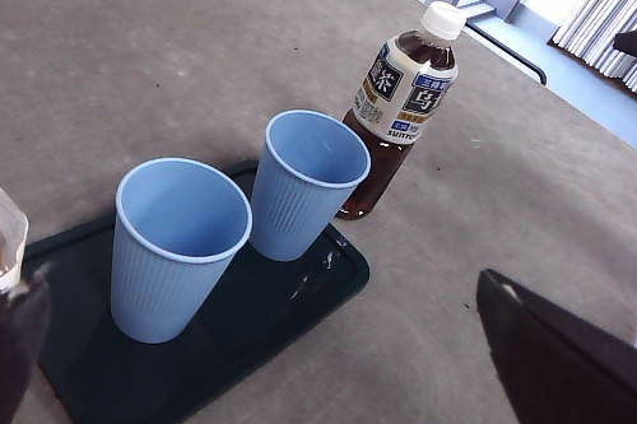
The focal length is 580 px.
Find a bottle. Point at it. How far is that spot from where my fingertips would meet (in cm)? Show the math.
Where the fingertips would meet: at (269, 290), depth: about 12.3 cm
Bottle: at (412, 74), depth: about 44.0 cm
Ahead = object depth - fingertip depth = 44.0 - 12.3 = 31.7 cm
Right of the fingertips: about 11.1 cm
Down from the fingertips: about -8.8 cm
Straight-line distance = sqrt(ahead^2 + right^2 + down^2) = sqrt(31.7^2 + 11.1^2 + (-8.8)^2) = 34.7 cm
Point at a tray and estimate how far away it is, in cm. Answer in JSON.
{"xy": [125, 391], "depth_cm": 35.9}
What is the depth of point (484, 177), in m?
0.661
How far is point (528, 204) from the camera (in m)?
0.648
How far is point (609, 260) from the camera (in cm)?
61.8
